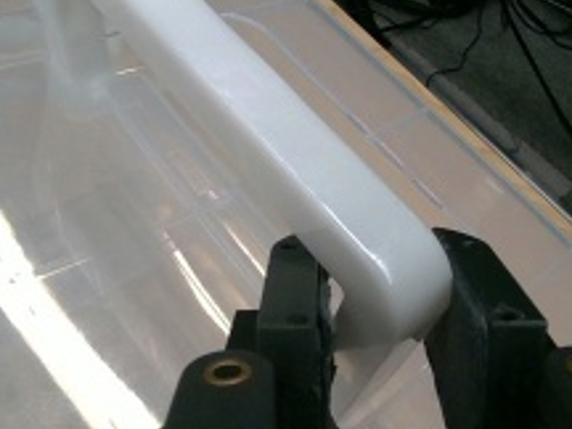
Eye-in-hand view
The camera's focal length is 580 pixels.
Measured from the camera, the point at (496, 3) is 64.2 inches away.
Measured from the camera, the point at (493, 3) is 64.2 inches away.
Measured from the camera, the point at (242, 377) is 2.7 inches away.
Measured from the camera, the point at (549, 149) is 53.1 inches away.
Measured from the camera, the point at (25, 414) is 10.6 inches away.
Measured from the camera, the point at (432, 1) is 61.8 inches away.
